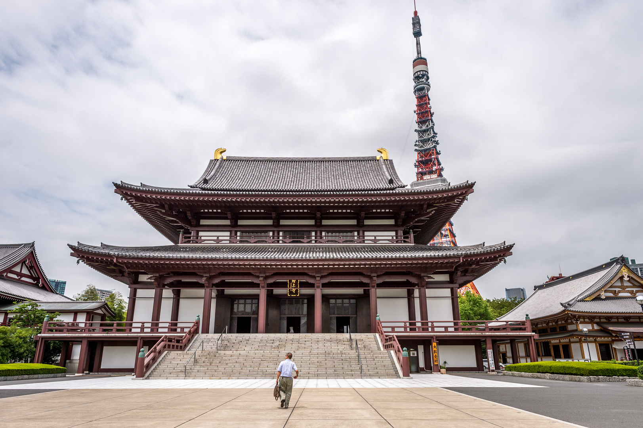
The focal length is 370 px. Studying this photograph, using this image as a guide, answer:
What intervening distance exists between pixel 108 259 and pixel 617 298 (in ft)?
125

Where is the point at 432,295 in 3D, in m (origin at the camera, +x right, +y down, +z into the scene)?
(7.30, 5.40, 24.62)

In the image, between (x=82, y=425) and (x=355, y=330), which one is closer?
(x=82, y=425)

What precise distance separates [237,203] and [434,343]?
1521 centimetres

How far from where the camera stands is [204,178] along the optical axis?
30328mm

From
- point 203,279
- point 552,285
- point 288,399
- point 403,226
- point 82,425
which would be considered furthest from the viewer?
point 552,285

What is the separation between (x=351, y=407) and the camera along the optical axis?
881 centimetres

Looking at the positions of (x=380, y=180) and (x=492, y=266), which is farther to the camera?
(x=380, y=180)

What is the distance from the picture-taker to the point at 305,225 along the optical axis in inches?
1087

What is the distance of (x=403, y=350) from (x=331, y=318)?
319 inches

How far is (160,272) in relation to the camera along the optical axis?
76.3ft

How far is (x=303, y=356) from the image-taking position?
18.8 meters

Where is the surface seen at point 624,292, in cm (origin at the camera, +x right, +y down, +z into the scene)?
(2519, 654, 3100)

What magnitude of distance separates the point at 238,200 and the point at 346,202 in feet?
23.9

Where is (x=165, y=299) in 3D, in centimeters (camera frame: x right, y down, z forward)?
(-1024, 564, 2453)

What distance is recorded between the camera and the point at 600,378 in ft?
52.5

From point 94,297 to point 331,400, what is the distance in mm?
57278

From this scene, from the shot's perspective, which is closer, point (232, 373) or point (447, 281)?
point (232, 373)

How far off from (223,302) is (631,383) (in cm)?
2126

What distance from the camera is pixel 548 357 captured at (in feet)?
107

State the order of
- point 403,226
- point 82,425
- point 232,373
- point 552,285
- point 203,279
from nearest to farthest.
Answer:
1. point 82,425
2. point 232,373
3. point 203,279
4. point 403,226
5. point 552,285

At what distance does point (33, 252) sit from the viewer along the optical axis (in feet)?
127

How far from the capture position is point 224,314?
81.0 feet
